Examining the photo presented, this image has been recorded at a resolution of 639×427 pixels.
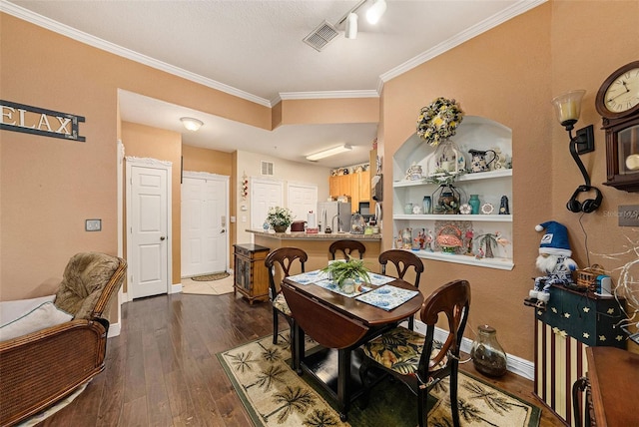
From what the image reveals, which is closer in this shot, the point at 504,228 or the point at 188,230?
the point at 504,228

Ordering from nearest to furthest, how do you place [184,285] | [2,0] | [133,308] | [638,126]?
[638,126] < [2,0] < [133,308] < [184,285]

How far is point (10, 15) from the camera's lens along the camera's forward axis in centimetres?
196

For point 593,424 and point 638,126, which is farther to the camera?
point 638,126

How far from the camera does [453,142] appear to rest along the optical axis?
239 centimetres

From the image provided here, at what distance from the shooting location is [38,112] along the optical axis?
206 centimetres

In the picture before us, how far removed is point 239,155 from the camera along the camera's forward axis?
15.4 ft

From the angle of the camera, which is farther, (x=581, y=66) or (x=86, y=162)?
(x=86, y=162)

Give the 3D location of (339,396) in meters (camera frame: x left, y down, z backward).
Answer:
(-0.13, 1.14, -1.46)

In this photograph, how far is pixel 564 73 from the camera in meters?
1.66

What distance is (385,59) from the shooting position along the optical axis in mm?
2484

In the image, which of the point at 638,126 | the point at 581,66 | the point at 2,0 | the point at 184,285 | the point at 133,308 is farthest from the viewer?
the point at 184,285

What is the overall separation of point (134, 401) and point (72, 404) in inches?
15.5

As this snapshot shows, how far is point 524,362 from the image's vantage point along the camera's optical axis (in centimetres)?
184

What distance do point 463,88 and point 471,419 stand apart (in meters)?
2.56

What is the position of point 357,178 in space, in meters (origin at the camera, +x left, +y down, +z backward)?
(-0.89, -0.82, -5.44)

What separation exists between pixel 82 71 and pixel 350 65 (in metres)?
2.65

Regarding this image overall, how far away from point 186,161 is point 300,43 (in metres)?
3.17

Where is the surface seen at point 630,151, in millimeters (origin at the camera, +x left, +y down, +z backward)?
(-1663, -334, -1259)

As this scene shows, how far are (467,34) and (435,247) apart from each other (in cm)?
202

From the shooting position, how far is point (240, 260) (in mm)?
3494

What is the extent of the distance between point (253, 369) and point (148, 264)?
2.67 m

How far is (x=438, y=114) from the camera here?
224 cm
